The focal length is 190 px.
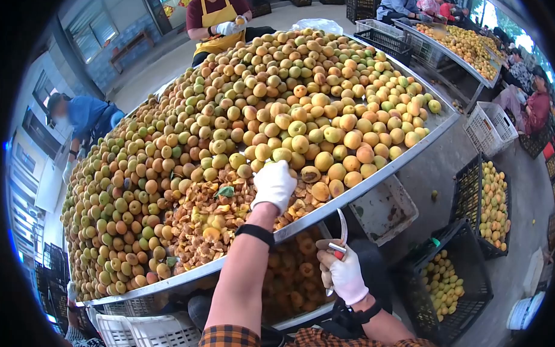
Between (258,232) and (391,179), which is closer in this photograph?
(258,232)

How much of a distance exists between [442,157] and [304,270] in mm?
1027

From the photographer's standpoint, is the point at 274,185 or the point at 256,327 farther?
the point at 274,185

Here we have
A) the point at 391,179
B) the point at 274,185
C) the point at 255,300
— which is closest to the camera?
the point at 255,300

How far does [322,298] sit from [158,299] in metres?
0.760

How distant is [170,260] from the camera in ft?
1.402

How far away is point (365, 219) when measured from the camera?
0.770m

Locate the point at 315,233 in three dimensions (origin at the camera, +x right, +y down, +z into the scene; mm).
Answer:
(122, 199, 579)

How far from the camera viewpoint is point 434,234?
595 mm

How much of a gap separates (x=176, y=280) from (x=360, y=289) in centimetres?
42.7

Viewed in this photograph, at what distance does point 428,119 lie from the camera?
1.610 feet

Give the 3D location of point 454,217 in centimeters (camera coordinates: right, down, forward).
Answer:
(91.9, 23.4, 60.7)

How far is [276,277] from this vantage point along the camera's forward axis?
0.508 metres

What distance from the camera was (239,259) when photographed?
0.238m

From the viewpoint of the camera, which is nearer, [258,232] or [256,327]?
[256,327]

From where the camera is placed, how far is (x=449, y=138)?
811 mm

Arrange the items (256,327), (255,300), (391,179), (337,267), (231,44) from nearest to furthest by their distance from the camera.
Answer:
(256,327) < (255,300) < (337,267) < (391,179) < (231,44)

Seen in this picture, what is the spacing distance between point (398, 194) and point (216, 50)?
4.443 ft

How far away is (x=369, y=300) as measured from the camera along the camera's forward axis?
0.816 ft

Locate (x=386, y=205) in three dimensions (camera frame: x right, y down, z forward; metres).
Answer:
(0.519, 0.154, 0.762)

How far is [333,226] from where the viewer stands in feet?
2.412

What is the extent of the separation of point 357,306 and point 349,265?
93mm

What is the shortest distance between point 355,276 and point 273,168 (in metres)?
0.272
